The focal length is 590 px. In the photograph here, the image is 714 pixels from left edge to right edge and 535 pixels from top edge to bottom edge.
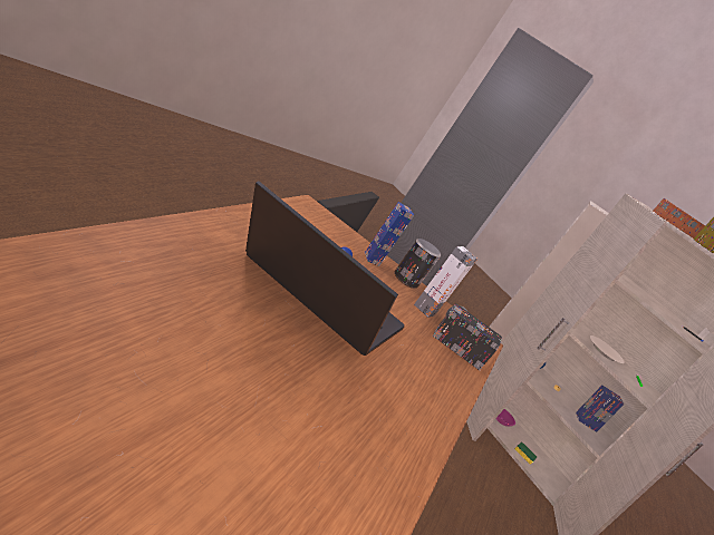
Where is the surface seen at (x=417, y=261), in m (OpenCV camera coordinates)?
(0.151, -0.015, 1.470)

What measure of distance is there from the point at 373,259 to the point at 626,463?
1.323 metres

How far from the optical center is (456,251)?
53.52 inches

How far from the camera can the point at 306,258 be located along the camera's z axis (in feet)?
3.396

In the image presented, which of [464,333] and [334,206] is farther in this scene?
[334,206]

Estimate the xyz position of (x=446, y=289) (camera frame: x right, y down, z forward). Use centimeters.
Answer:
(20.9, 5.1, 137.7)

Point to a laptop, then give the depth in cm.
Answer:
(320, 273), 103.3 cm

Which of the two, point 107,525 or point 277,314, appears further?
point 277,314

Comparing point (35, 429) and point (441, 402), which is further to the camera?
point (441, 402)

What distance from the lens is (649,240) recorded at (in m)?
2.071

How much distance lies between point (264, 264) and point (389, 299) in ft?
0.998

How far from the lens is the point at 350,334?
107.8 cm

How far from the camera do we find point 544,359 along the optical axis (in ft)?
7.483

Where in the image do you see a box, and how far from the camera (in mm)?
(468, 337), 1308 mm

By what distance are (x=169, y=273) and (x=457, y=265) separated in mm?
669

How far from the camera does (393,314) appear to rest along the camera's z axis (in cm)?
131.1

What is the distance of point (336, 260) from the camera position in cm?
98.2

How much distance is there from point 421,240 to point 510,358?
1179 mm

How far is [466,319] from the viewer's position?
1.315m
